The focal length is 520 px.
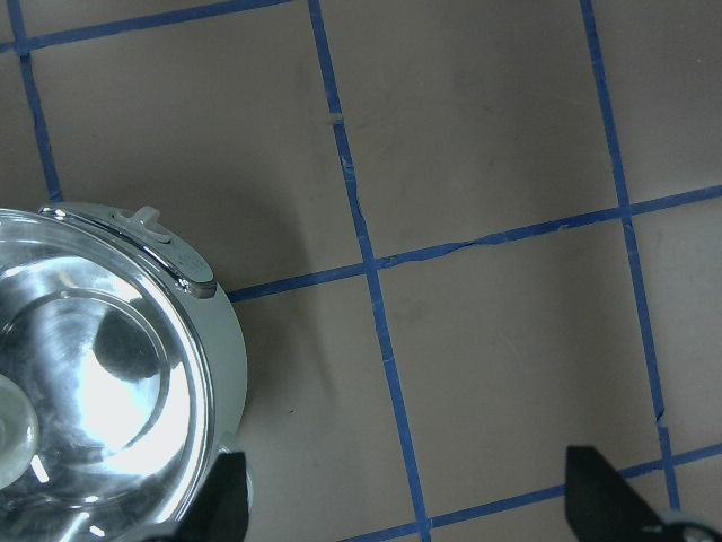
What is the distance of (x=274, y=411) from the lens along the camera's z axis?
455mm

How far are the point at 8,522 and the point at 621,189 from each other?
1.819ft

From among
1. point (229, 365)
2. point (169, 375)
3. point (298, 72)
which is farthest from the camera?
point (298, 72)

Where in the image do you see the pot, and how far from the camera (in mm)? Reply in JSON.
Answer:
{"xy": [220, 360], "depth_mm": 355}

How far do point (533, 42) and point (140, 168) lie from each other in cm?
35.5

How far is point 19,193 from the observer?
0.432 metres

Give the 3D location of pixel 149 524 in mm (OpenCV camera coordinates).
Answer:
(-140, 166, 343)

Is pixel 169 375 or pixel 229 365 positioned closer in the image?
pixel 229 365

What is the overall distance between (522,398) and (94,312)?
1.197ft

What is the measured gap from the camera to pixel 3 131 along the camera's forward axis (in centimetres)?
42.9

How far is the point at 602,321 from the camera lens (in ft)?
1.557

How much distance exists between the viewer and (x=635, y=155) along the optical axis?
0.471m

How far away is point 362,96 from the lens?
451 millimetres

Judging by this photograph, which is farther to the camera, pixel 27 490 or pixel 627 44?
pixel 627 44

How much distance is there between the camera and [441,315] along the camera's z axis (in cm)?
46.3

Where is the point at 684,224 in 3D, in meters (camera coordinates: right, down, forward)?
(0.292, -0.043, 0.477)

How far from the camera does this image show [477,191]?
1.514 feet

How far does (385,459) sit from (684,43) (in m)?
0.459
